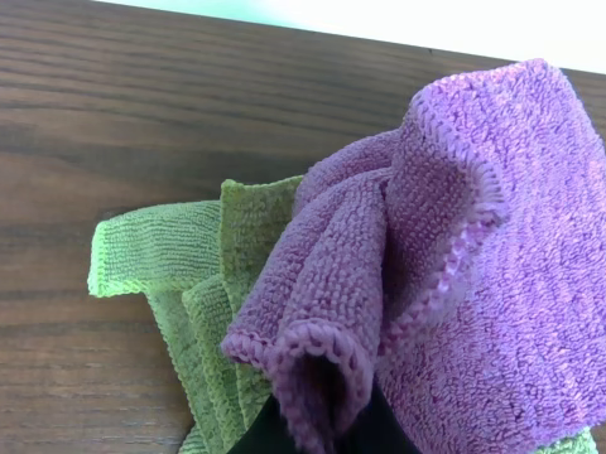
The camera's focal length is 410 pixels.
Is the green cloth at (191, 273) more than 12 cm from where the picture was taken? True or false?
true
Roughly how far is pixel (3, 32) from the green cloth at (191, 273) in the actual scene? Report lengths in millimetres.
155
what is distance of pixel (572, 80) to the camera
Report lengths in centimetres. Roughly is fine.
24
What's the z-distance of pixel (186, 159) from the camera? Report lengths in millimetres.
189
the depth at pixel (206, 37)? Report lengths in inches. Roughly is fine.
8
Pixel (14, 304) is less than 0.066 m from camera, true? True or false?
false
